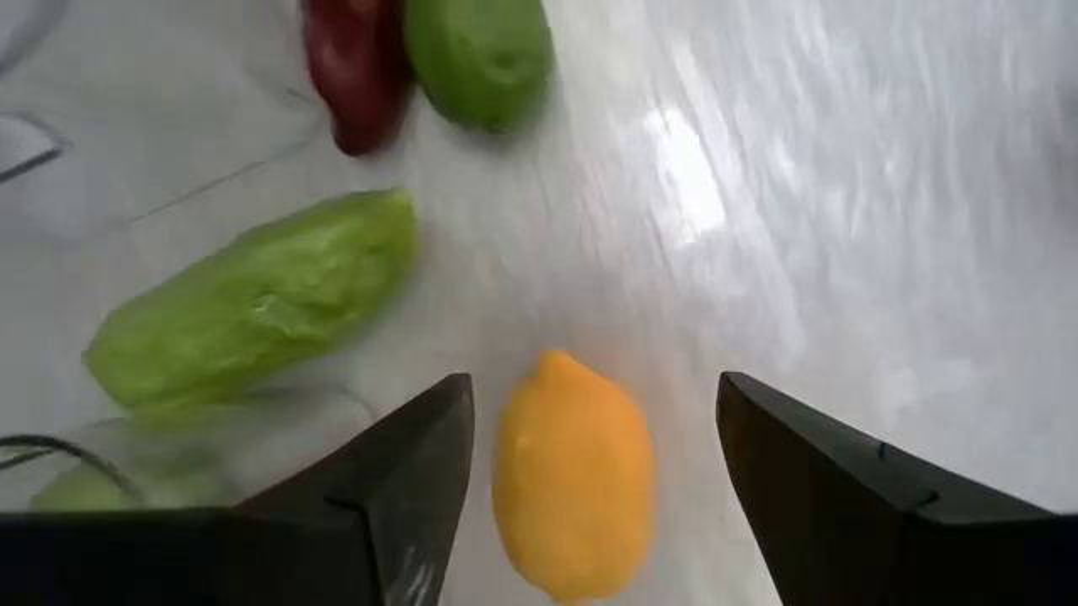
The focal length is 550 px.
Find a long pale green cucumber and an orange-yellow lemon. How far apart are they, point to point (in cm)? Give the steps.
Long pale green cucumber: pixel (253, 303), depth ≈ 16.9 cm
Orange-yellow lemon: pixel (573, 475), depth ≈ 14.8 cm
Difference across the image ≈ 10.8 cm
Depth difference = 16.9 - 14.8 = 2.1 cm
Straight-line distance = √(difference across the image² + depth difference²) = √(10.8² + 2.1²) = 11.0 cm
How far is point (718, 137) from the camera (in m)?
0.198
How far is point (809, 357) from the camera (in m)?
0.196
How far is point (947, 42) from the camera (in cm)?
18.5
